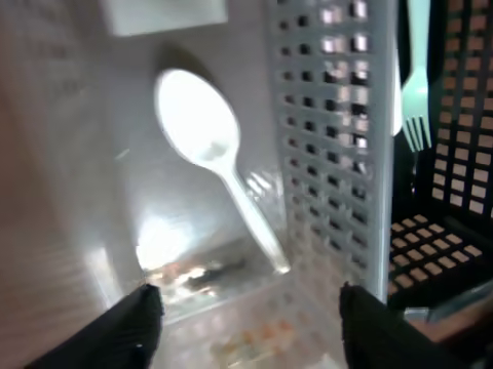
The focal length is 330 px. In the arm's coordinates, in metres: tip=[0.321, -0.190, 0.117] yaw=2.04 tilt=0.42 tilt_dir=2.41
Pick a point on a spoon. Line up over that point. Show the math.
Spoon: at (209, 144)
Where the gripper would land: (167, 182)
Gap right in the picture ≈ 0.026 m
Gap up in the picture ≈ 0.023 m
Picture right, in the arm's axes = (cos(yaw), sin(yaw)) = (cos(2.04), sin(2.04)) = (-0.452, 0.892)
Picture up, in the arm's axes = (-sin(yaw), cos(yaw)) = (-0.892, -0.452)
Move = gap right · picture right + gap up · picture up = 0.026 · (-0.452, 0.892) + 0.023 · (-0.892, -0.452) = (-0.032, 0.013) m
New position = tip + move = (0.321, -0.190) + (-0.032, 0.013) = (0.289, -0.177) m
Distance to move = √((-0.032)² + 0.013²) = 0.035 m
Lined up to begin with (within 0.02 m)? 0.035 ≥ 0.02, so no
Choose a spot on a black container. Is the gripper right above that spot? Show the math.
Black container: at (471, 185)
Where the gripper would land: (167, 182)
Gap right in the picture ≈ 0.205 m
Gap up in the picture ≈ -0.010 m
Picture right, in the arm's axes = (cos(yaw), sin(yaw)) = (cos(2.04), sin(2.04)) = (-0.452, 0.892)
Picture up, in the arm's axes = (-sin(yaw), cos(yaw)) = (-0.892, -0.452)
Move = gap right · picture right + gap up · picture up = 0.205 · (-0.452, 0.892) + (-0.010) · (-0.892, -0.452) = (-0.084, 0.187) m
New position = tip + move = (0.321, -0.190) + (-0.084, 0.187) = (0.237, -0.003) m
Distance to move = √((-0.084)² + 0.187²) = 0.205 m
Lined up (within 0.02 m)? 0.205 ≥ 0.02, so no
